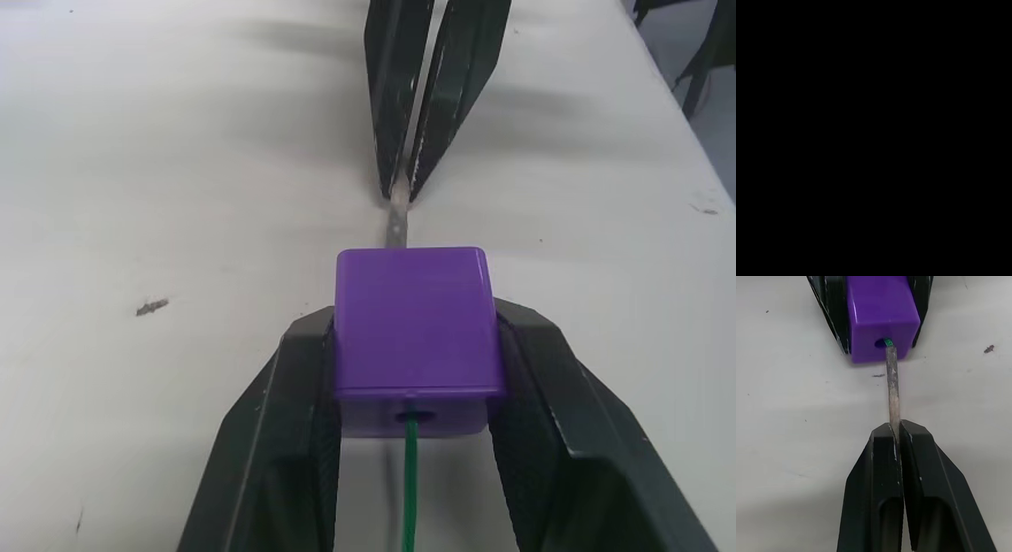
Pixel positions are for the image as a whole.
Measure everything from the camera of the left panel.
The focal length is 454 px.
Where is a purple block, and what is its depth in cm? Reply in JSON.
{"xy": [416, 326], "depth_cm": 7.9}
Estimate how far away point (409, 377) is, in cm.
7.4
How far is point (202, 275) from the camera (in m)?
0.110
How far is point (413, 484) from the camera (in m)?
0.080
